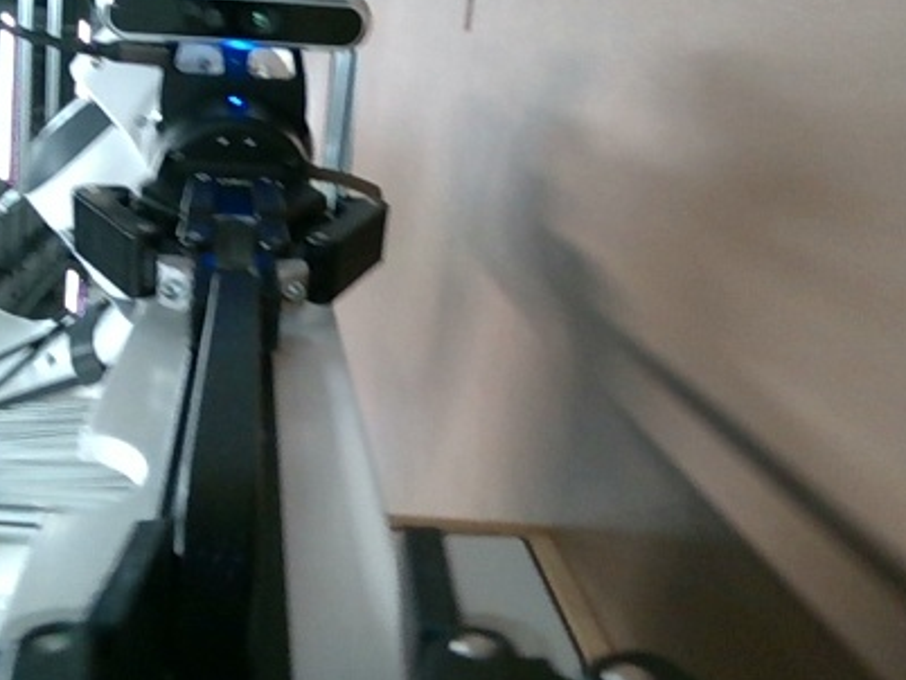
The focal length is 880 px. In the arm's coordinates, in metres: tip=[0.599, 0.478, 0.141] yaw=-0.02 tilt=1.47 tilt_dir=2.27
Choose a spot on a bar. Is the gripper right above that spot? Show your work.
Bar: at (219, 480)
Going straight down, the gripper lands at: (308, 573)
Gap right in the image ≈ 0.020 m, ignoring height (the point only appears left of the landing spot because of the viewpoint)
Gap up in the image ≈ 0.007 m
Image right, in the arm's axes = (cos(yaw), sin(yaw)) = (cos(-0.02), sin(-0.02)) = (1.000, -0.020)
Image up, in the arm's axes = (-sin(yaw), cos(yaw)) = (0.020, 1.000)
Move = gap right * image right + gap up * image up = 0.020 * (1.000, -0.020) + 0.007 * (0.020, 1.000) = (0.020, 0.007) m
Goal = tip + move = (0.599, 0.478) + (0.020, 0.007) = (0.619, 0.485) m
Length of the move = sqrt(0.020^2 + 0.007^2) = 0.021 m
Lined up (within 0.02 m)? 0.021 >= 0.02, so no
